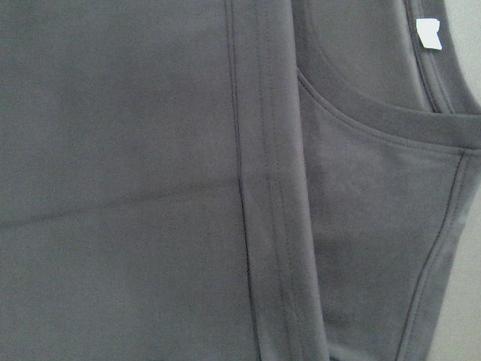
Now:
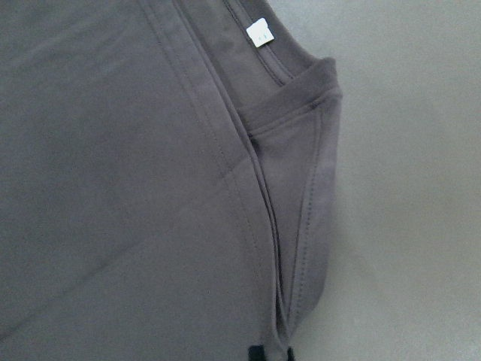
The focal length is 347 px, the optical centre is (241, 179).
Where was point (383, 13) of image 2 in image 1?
out of view
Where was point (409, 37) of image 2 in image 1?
out of view
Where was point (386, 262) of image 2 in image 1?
out of view
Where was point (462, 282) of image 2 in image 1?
out of view
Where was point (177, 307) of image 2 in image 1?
out of view
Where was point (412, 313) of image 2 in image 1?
out of view
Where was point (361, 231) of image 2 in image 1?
out of view
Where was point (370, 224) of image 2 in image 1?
out of view
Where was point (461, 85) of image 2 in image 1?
out of view
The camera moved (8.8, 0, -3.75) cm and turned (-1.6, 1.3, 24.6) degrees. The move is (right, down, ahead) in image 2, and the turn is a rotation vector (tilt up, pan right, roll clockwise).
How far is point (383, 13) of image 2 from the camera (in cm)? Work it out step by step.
In image 1: out of view, so can't triangulate
Estimated depth ~ 22.7 cm
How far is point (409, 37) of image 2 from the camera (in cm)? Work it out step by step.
In image 1: out of view, so can't triangulate
Estimated depth ~ 22.4 cm
